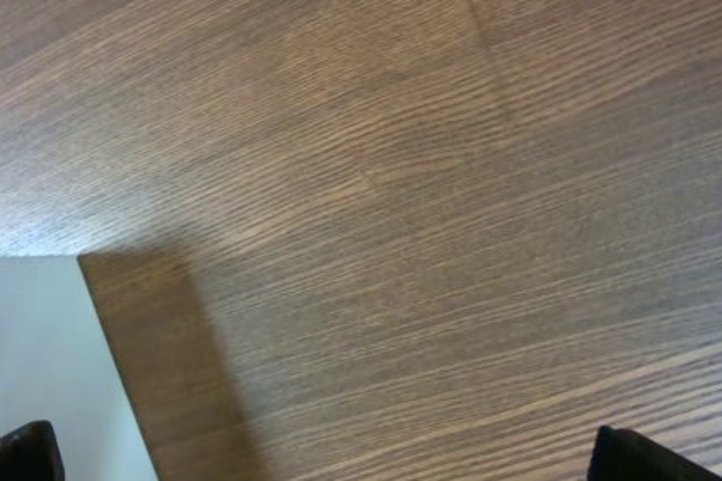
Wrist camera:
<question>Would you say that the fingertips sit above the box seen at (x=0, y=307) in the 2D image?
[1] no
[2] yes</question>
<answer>1</answer>
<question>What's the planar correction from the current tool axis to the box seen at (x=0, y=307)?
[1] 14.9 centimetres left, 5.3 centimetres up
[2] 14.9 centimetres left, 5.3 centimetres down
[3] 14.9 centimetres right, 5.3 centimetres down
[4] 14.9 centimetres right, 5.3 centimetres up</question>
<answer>2</answer>
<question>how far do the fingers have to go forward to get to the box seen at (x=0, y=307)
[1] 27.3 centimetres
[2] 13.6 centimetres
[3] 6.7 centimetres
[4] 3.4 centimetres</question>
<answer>2</answer>
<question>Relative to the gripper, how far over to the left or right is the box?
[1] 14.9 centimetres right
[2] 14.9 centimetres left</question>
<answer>2</answer>
